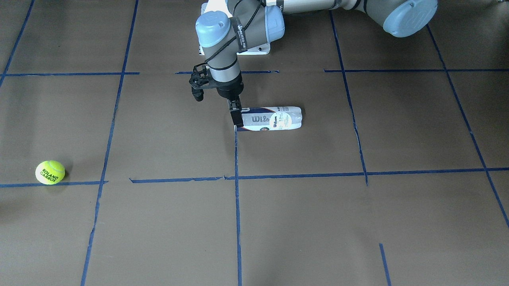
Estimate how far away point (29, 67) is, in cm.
96.2
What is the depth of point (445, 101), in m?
0.980
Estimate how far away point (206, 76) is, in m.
0.712
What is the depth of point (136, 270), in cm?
71.9
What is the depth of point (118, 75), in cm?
96.6
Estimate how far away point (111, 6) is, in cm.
109.4
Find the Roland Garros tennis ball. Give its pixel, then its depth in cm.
(51, 172), 75.9 cm
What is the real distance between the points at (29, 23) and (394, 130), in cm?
138.9
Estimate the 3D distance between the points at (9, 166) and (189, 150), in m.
0.527
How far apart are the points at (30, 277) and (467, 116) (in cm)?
141.7
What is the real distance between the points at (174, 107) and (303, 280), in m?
0.658
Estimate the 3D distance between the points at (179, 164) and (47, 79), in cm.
57.3
